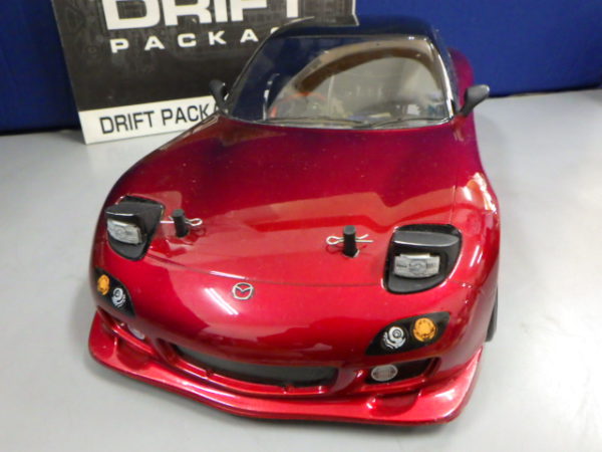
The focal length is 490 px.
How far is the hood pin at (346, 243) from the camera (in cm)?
19.9
